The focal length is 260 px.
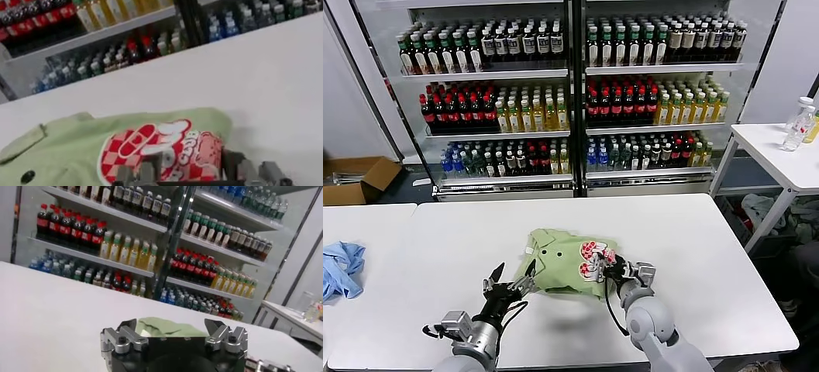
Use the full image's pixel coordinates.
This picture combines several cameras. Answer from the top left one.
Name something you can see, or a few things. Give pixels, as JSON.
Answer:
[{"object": "printed cloth", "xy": [146, 143]}]

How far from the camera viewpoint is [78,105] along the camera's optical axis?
460 millimetres

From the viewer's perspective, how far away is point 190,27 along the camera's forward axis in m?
1.074

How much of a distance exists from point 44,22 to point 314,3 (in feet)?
3.943

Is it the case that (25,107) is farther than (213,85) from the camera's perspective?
Yes

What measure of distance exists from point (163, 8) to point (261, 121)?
0.955 m

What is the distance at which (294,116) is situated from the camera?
0.258 m

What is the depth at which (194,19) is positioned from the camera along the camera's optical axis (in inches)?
41.80

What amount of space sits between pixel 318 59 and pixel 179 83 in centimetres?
19.7

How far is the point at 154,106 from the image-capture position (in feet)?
1.223

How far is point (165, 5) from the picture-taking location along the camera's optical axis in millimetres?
1127

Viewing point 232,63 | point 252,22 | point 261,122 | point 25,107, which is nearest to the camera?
point 261,122

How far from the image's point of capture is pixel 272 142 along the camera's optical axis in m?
0.243

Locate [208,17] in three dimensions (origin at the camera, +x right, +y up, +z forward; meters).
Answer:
(0.240, 0.378, 1.284)

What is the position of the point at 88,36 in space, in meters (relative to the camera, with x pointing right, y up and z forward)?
(-0.328, 0.252, 1.200)

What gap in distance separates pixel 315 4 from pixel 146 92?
101.0cm

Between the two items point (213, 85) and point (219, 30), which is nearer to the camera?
point (213, 85)

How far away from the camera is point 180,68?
436mm
